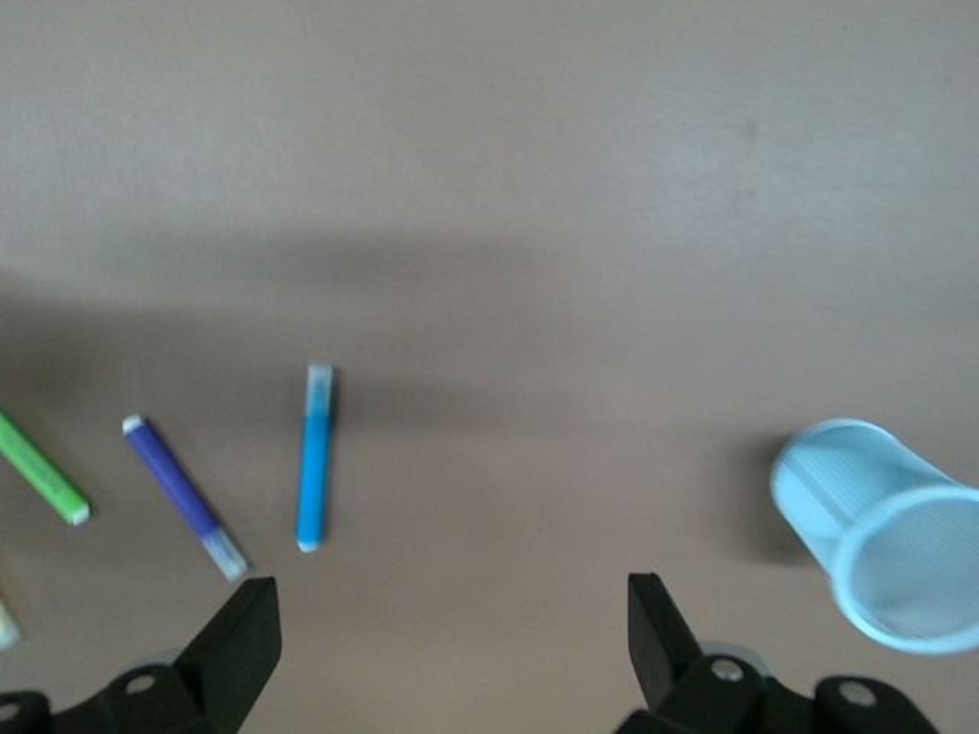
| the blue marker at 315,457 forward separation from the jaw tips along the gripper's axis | 231 mm |
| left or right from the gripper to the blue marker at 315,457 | left |
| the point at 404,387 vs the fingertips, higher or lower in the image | higher |
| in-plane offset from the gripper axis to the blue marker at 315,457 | 106 mm left; 26 mm down |
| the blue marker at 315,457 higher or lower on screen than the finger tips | higher |
